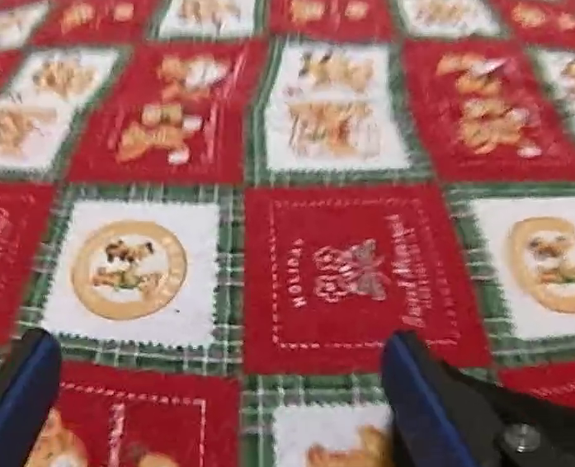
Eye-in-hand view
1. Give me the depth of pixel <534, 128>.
Maybe 0.273 m.
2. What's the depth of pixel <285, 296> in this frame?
Maybe 0.207 m.
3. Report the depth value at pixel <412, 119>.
0.281 m from the camera.
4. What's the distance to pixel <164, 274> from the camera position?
0.214 m from the camera.
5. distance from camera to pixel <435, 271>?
Around 0.212 m.
